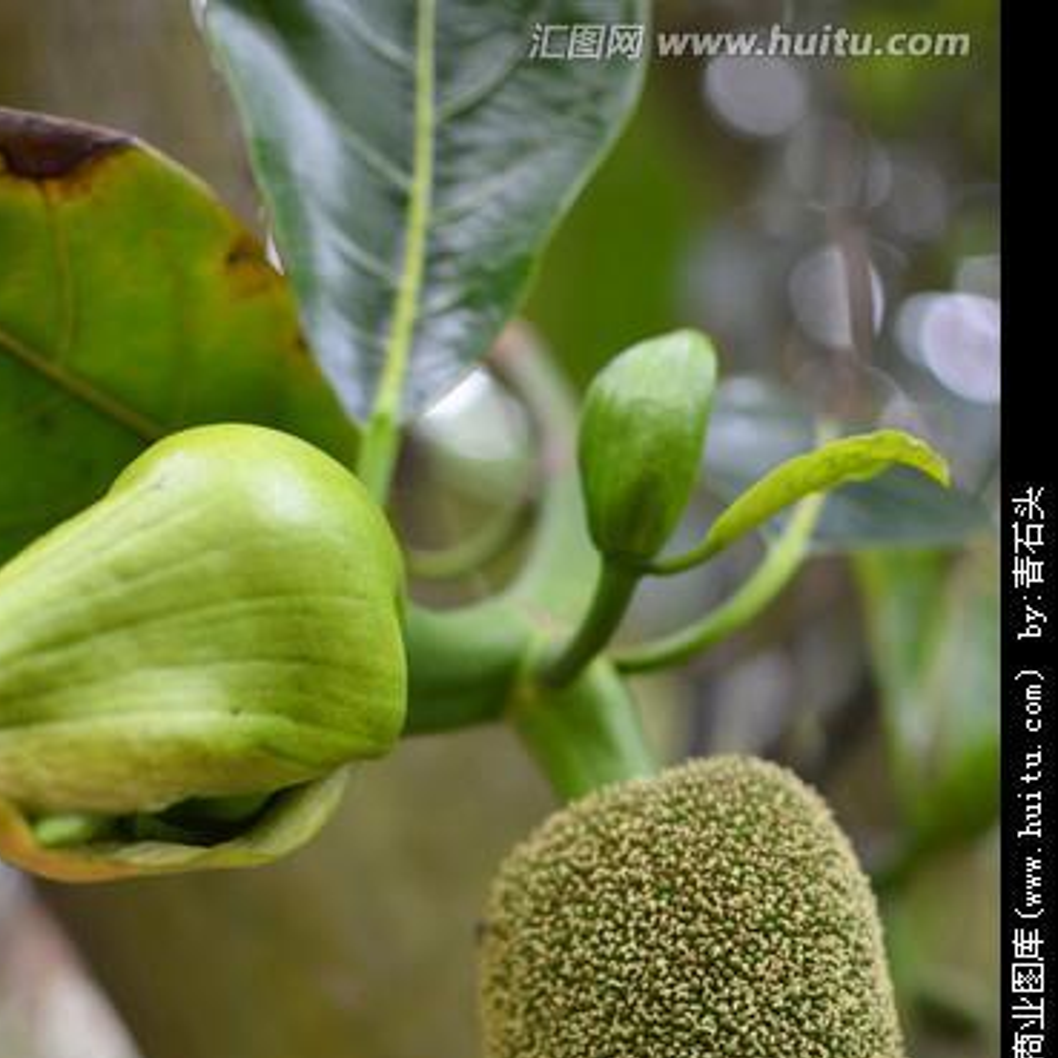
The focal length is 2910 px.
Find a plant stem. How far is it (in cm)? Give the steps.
Location: (735, 603)
Endpoints: (623, 672), (824, 500)
Size in pixels = sqrt((824 - 623)**2 + (672 - 500)**2) = 265 px
Actual size ~ 4.4 cm
Depth = focal length * actual size / size in pixels = 2910 * 4.4 / 265 = 48.3 cm
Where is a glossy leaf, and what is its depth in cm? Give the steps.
Location: (809, 483)
Endpoints: (658, 566), (918, 440)
Size in pixels = sqrt((918 - 658)**2 + (566 - 440)**2) = 289 px
Actual size ~ 4.1 cm
Depth = focal length * actual size / size in pixels = 2910 * 4.1 / 289 = 41.3 cm
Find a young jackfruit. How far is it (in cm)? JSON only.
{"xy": [695, 1045], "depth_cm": 39.9}
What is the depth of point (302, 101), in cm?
47.7
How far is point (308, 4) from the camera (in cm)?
48.5
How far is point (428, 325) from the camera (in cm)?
48.1
